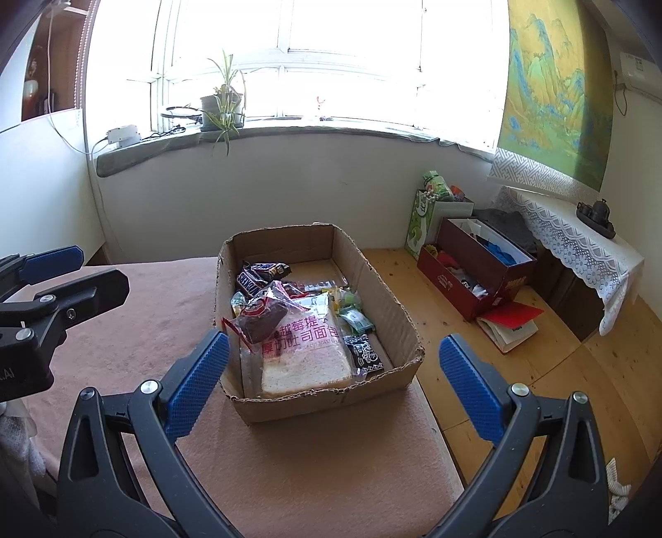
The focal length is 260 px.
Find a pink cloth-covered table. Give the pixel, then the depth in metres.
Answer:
[290, 464], 0.157 metres

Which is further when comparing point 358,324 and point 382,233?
point 382,233

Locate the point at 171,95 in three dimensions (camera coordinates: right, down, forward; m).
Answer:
(-0.925, -0.949, 1.015)

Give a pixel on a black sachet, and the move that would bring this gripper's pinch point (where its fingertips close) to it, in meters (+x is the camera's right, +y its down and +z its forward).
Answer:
(366, 354), offset (0.033, 0.057, 0.112)

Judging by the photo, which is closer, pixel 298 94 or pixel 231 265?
pixel 231 265

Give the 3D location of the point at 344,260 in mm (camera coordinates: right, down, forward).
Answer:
(17, 0, 363)

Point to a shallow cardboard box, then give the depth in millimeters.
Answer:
[397,319], 240 millimeters

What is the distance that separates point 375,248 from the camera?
37.36 inches

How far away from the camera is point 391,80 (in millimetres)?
1243

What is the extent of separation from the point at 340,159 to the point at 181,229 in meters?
0.561

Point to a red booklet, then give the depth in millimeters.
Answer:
(513, 321), 555 millimeters

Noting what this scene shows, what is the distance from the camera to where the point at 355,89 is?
4.104ft

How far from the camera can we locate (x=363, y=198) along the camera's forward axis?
828 millimetres

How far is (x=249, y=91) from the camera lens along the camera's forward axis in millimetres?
1132

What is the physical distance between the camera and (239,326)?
21.0cm

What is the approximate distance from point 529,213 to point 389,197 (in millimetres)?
598

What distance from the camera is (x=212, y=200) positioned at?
0.713 m

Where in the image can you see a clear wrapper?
(265, 317)

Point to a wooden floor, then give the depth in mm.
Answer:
(538,373), 467 mm

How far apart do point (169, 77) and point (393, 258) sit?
1.523 meters

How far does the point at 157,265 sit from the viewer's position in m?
0.373

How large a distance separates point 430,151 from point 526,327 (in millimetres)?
653

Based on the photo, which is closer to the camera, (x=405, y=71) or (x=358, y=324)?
(x=358, y=324)
